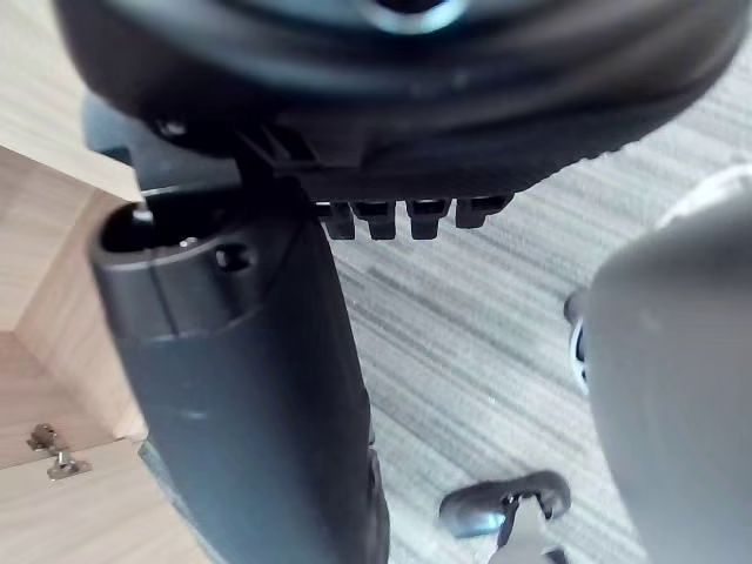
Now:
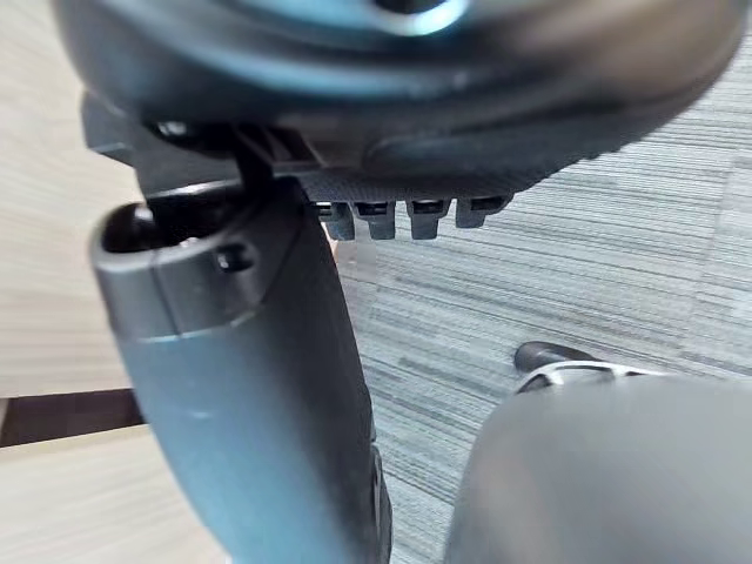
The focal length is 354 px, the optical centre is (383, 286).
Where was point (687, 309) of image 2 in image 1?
hidden
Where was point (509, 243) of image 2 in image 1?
hidden
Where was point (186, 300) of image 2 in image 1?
on the gripper
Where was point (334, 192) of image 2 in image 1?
on the gripper
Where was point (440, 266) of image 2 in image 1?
hidden
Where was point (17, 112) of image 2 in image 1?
out of view
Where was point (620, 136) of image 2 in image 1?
on the gripper
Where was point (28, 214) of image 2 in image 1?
out of view
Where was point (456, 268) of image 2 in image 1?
hidden
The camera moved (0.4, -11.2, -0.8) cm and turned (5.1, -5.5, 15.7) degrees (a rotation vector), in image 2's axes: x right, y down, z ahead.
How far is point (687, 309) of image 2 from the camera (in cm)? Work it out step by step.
In image 1: hidden, so can't triangulate
Depth: about 51.5 cm
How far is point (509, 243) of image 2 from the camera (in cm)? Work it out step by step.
In image 1: hidden, so can't triangulate
Depth: about 62.7 cm
